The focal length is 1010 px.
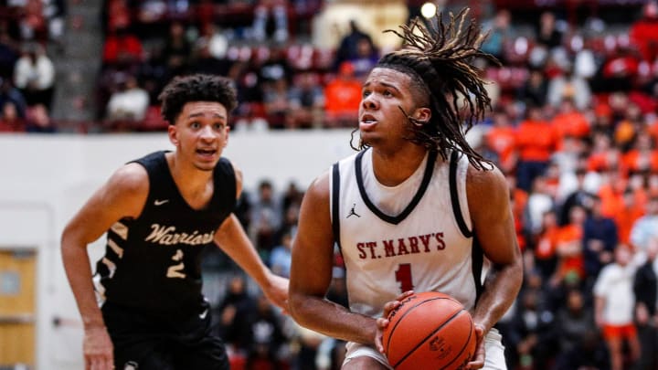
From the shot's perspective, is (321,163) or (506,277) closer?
(506,277)

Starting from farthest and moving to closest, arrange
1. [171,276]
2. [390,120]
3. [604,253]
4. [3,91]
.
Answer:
[3,91] → [604,253] → [171,276] → [390,120]

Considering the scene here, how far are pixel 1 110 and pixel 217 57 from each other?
331cm

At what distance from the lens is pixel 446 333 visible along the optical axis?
4156mm

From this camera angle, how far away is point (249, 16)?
59.3ft

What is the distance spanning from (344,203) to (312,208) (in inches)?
5.9

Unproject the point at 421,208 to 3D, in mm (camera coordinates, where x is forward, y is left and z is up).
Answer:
(4578, -419, -107)

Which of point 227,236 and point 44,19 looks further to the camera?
point 44,19

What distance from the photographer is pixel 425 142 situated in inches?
180

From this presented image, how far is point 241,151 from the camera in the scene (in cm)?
1473

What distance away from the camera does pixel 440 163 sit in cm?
466

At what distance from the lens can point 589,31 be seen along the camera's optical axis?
17.3 meters

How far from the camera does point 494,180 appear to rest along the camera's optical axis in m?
4.50

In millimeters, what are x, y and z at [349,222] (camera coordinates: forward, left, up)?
(4645, -94, -172)

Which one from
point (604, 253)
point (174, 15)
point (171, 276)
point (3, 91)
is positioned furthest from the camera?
point (174, 15)

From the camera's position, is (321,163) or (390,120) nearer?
(390,120)

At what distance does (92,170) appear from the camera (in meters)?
14.8

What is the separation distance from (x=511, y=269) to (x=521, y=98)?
1082cm

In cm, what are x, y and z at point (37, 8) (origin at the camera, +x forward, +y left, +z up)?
(1670, 481, 291)

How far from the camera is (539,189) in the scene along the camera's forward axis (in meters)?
12.7

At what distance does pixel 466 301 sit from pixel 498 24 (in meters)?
12.1

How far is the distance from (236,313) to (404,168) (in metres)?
7.67

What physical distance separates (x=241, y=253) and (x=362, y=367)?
1.71 metres
